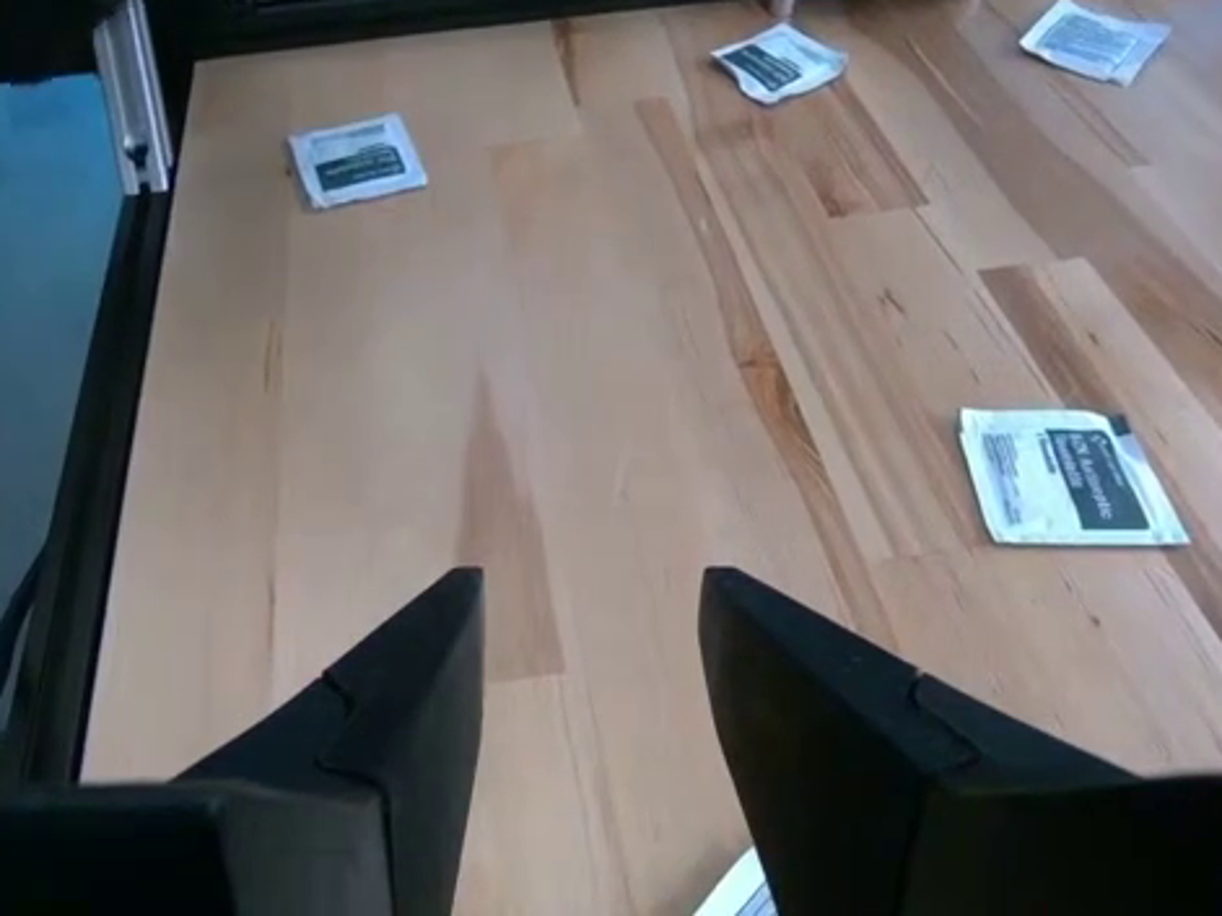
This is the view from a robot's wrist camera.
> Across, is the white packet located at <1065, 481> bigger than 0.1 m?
No
